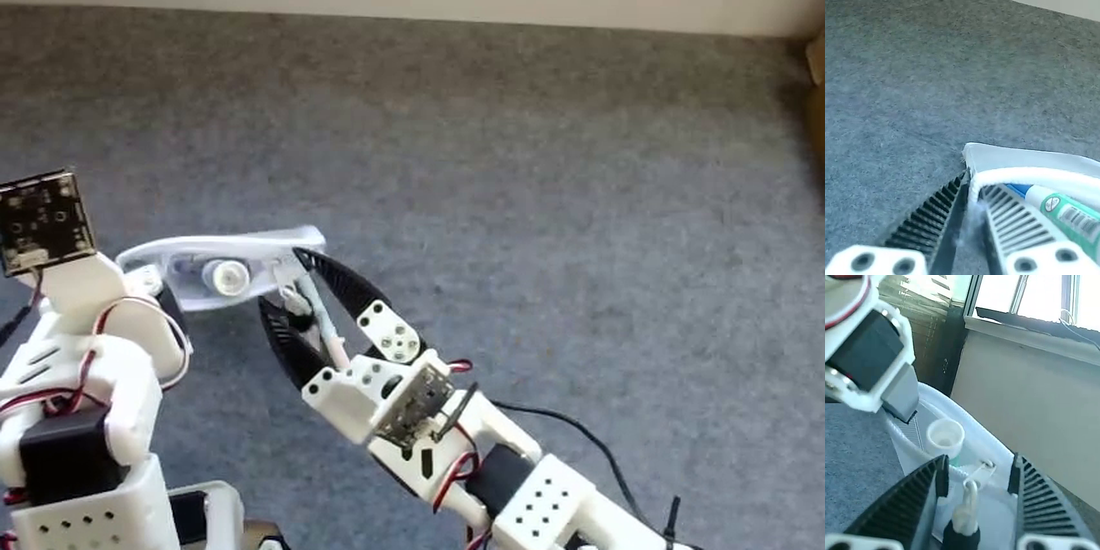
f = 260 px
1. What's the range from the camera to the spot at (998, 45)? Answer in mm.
379
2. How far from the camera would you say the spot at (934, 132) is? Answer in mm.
312
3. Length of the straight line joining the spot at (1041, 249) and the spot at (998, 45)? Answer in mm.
349
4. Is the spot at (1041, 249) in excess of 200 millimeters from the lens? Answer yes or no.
No.
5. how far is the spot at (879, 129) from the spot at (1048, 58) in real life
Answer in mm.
247
